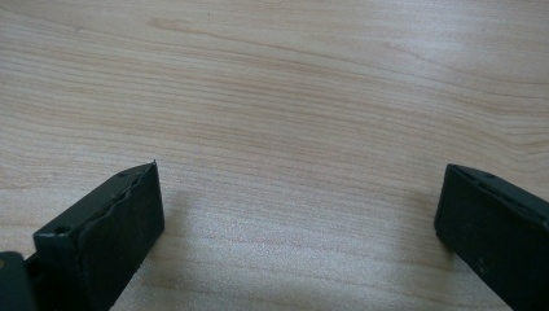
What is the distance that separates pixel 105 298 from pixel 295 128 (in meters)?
0.081

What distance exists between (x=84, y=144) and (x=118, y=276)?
6.9 cm

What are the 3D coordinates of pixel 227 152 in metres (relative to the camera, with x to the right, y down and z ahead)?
(-0.018, -0.001, 0.109)

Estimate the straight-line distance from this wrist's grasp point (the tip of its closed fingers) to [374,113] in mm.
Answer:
41

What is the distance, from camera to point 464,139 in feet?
0.364

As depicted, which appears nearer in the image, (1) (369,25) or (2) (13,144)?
(2) (13,144)

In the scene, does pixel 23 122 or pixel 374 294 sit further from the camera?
pixel 23 122

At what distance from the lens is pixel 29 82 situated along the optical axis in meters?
0.124

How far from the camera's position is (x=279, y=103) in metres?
0.119

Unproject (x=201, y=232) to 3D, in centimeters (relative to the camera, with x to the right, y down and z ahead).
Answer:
(-2.5, 2.6, 9.5)

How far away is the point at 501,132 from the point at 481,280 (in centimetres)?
6.0

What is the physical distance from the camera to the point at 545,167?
0.105 meters

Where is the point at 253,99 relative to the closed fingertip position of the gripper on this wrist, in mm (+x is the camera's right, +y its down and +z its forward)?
(-18, -30, 7)

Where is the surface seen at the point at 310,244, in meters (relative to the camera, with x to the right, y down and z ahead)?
(0.012, 0.029, 0.093)

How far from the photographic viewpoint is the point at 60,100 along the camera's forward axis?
4.72 inches

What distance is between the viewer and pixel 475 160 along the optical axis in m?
0.107

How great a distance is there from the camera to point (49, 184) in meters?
0.103

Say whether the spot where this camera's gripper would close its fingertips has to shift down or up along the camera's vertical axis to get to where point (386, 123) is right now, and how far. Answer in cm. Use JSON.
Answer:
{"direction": "up", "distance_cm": 1.9}

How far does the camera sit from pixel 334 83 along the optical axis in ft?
0.405

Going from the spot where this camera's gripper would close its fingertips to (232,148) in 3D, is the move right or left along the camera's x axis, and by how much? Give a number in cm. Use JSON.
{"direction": "left", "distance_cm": 2.5}

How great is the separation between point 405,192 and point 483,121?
0.161 feet

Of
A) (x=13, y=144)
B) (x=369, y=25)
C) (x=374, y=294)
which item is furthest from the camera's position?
(x=369, y=25)

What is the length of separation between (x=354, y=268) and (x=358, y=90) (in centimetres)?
7.3

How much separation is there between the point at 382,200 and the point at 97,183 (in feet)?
0.340

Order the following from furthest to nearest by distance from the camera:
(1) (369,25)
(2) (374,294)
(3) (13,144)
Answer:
(1) (369,25) → (3) (13,144) → (2) (374,294)

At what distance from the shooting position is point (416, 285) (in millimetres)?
88
